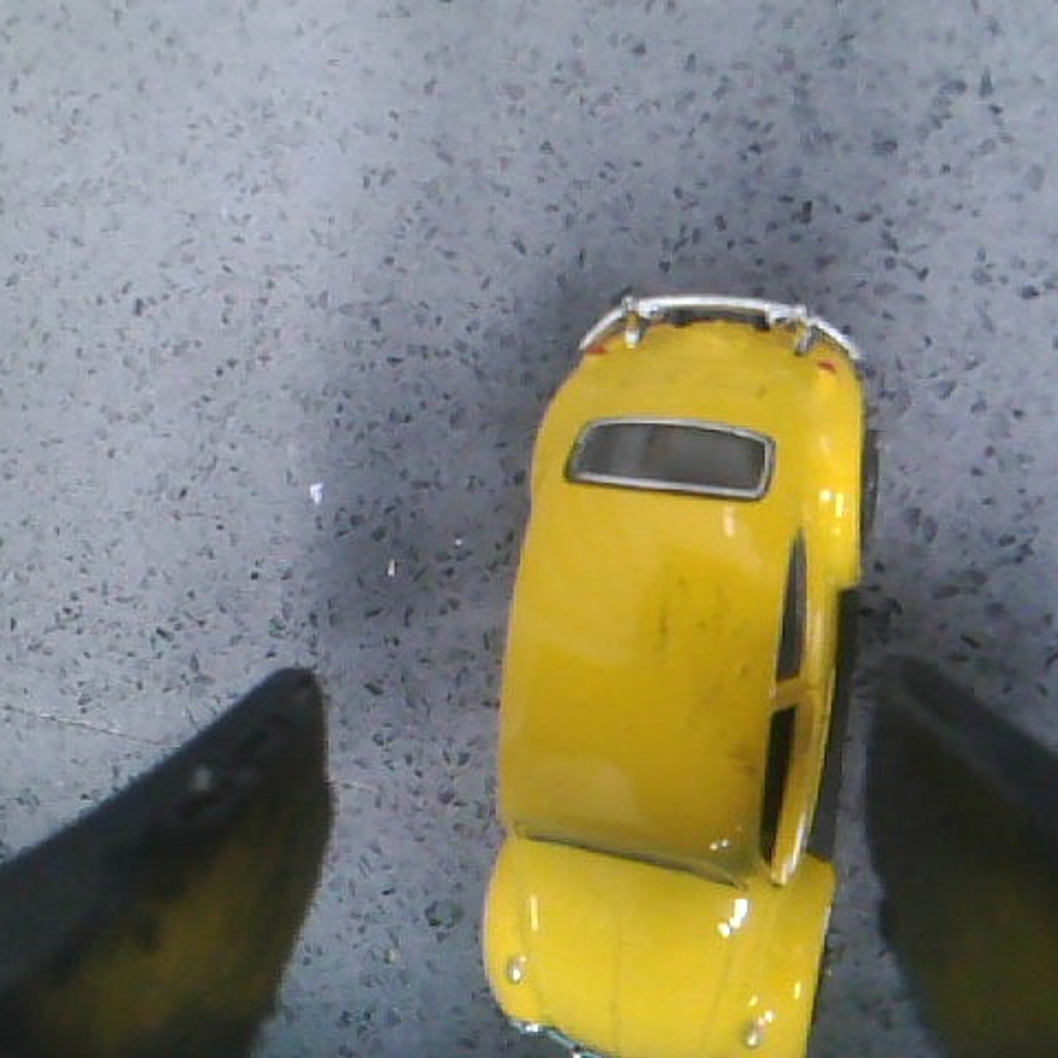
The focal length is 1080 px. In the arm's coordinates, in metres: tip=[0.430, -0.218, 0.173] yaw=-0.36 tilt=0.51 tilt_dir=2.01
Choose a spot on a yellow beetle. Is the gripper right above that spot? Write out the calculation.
Yellow beetle: pixel (657, 904)
Going straight down, the gripper lands at: (629, 759)
Offset right in the picture: about 0.001 m
Offset up in the picture: about -0.021 m
Picture right, in the arm's axes = (cos(yaw), sin(yaw)) = (cos(-0.36), sin(-0.36)) = (0.936, -0.352)
Picture up, in the arm's axes = (-sin(yaw), cos(yaw)) = (0.352, 0.936)
Move = offset right * picture right + offset up * picture up = 0.001 * (0.936, -0.352) + (-0.021) * (0.352, 0.936) = (-0.006, -0.020) m
Goal = tip + move = (0.430, -0.218) + (-0.006, -0.020) = (0.424, -0.238) m
Length of the move = sqrt((-0.006)^2 + (-0.020)^2) = 0.021 m
Lined up (within 0.02 m)? 0.021 >= 0.02, so no
